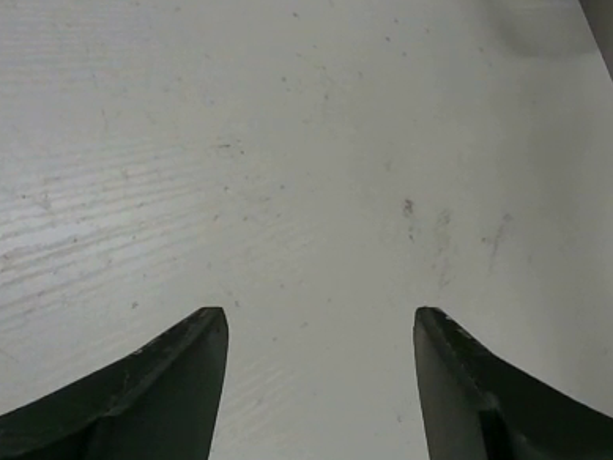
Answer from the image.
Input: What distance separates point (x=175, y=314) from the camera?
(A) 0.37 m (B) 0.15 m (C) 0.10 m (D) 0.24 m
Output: D
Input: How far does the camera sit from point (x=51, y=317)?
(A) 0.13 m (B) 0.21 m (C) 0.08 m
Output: B
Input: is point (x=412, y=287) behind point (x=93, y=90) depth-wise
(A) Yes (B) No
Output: A
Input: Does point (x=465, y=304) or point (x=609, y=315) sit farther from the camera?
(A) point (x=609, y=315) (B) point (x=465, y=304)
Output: A
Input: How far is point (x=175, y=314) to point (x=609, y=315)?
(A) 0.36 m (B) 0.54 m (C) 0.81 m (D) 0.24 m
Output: A
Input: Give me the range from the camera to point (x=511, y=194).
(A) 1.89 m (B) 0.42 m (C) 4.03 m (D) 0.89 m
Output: B
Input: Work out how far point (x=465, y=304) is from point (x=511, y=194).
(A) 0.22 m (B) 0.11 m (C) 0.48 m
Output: B
